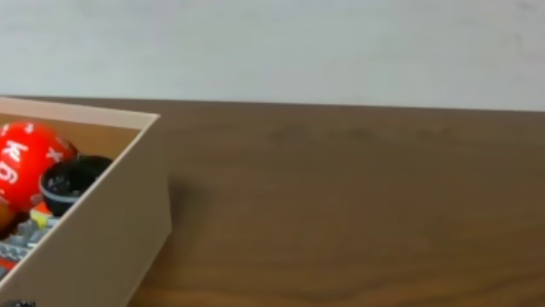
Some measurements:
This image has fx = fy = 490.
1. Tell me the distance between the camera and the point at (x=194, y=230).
approx. 395 millimetres
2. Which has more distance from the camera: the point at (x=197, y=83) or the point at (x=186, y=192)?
the point at (x=197, y=83)
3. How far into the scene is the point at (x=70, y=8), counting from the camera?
approx. 578 millimetres
